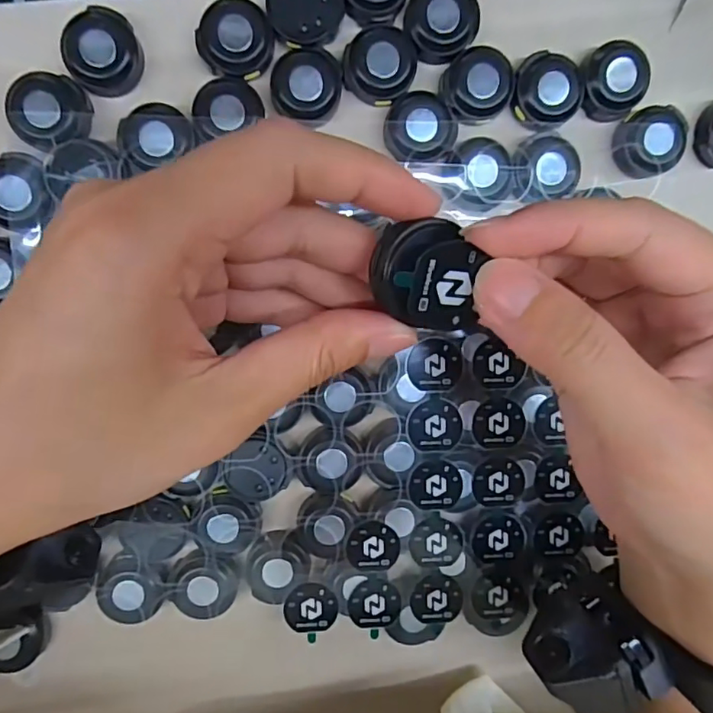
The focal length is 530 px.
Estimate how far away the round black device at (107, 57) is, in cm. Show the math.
Endpoints: (101, 6), (102, 97)
Actual size ≈ 3.6 cm
Size in pixels = √((102 − 101)² + (97 − 6)²) = 91 px
Distance = focal length × actual size / size in pixels = 530 × 3.6 / 91 = 21.0 cm
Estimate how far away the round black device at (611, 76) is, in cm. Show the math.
Endpoints: (615, 40), (615, 121)
Actual size ≈ 3.5 cm
Size in pixels = 121 − 40 = 81 px
Distance = focal length × actual size / size in pixels = 530 × 3.5 / 81 = 22.9 cm
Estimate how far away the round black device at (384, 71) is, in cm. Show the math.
Endpoints: (379, 26), (379, 106)
Actual size ≈ 3.4 cm
Size in pixels = 106 − 26 = 80 px
Distance = focal length × actual size / size in pixels = 530 × 3.4 / 80 = 22.5 cm
